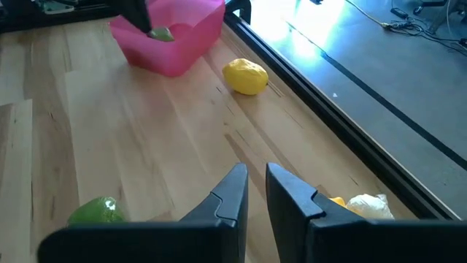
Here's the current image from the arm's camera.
- How is the lemon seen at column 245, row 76 positioned relative to the camera? Give its x, y, z in centimeters, where the axes are x forward, y left, z up.
= [34.0, -1.1, 8.0]
